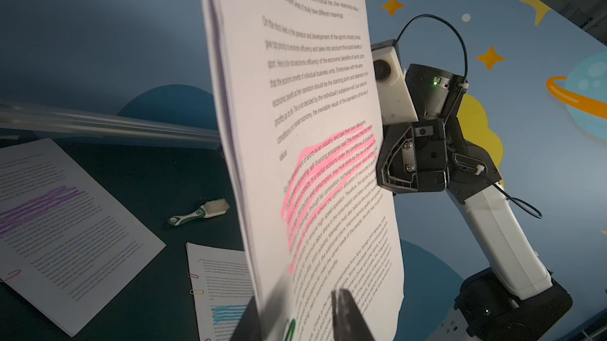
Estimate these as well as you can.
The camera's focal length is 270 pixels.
**Question:** If I wanted my jaws lined up with the green paperclip at (286,338), how far would I slide sideways, in cm?
**Answer:** 0.5 centimeters to the left.

**Question:** In the wrist cam view, is the green paperclip at (286,338) up or down from where the gripper points, and by how much, in cm?
**Answer:** 1.8 centimeters down.

